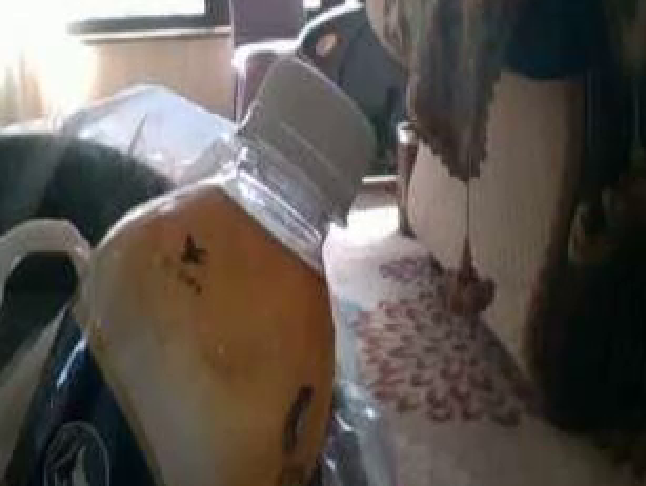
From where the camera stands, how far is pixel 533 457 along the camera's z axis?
1.065 metres

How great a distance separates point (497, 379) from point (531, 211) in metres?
0.282

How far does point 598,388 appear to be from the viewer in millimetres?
1128

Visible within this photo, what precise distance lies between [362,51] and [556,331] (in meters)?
1.722

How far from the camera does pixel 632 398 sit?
3.793 feet

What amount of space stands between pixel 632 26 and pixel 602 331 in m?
0.359

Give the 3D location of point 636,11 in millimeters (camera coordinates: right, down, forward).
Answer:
(450, -248, 997)

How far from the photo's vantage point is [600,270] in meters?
1.085

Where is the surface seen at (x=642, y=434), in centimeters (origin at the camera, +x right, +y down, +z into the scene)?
(52.2, 23.5, 110.4)

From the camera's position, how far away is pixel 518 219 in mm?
1165

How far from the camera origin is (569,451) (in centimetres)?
107.6

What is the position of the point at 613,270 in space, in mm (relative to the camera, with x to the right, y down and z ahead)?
(461, 34, 1086)

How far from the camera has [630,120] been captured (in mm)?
1033

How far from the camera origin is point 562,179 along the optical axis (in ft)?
3.562

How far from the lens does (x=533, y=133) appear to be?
1.135 metres
